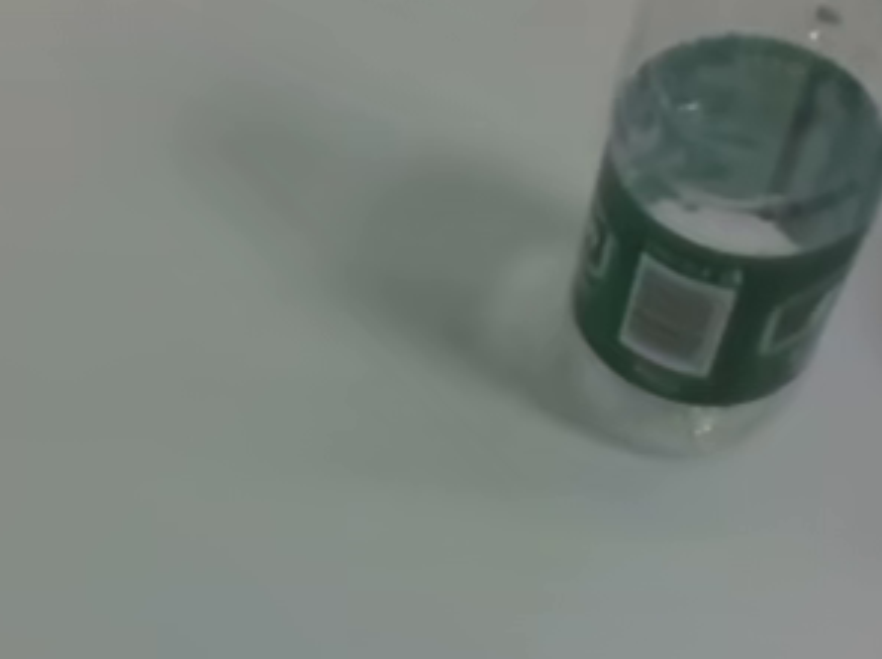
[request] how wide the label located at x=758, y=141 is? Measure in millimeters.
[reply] roughly 55 mm
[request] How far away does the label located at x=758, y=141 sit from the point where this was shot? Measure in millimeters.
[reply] Looks like 338 mm.
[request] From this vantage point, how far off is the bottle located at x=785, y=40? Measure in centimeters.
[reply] The bottle located at x=785, y=40 sits about 33 cm away.
